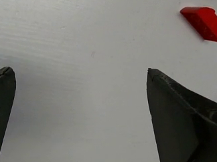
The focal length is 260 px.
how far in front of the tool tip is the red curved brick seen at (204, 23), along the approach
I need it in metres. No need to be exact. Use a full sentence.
Ignoring sideways offset, the red curved brick seen at (204, 23) is ahead of the fingertips along the approach axis by 0.15 metres.
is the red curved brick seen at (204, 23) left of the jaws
no
